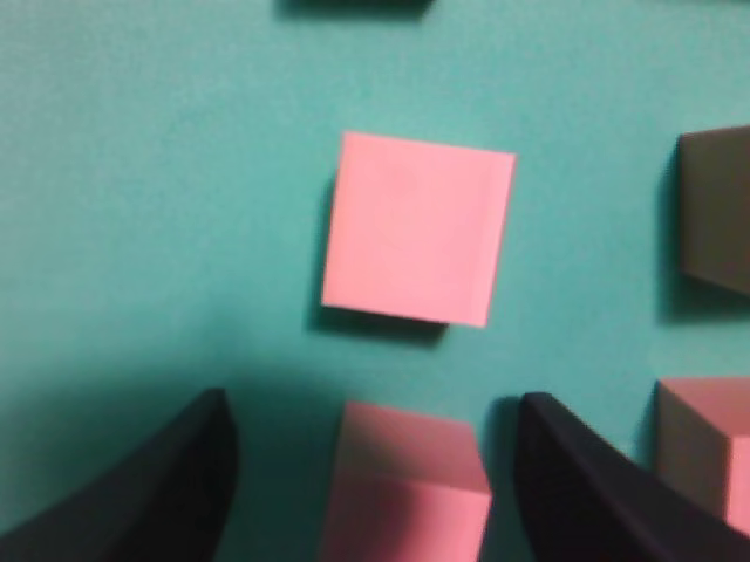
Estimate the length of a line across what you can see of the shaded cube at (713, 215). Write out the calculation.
Real span ≈ 3.0 cm
Edge pixels: (713, 130), (713, 282)
Span in pixels = 282 - 130 = 152 px
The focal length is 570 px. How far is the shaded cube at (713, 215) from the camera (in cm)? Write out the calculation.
Distance from the camera = focal length · real span / span in pixels = 570 · 3.0 / 152 = 11.2 cm
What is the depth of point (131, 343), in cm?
13.7
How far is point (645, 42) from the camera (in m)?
0.12
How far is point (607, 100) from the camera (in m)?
0.12
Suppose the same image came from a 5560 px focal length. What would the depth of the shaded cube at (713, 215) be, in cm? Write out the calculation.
Distance from the camera = focal length · real span / span in pixels = 5560 · 3.0 / 152 = 109.7 cm
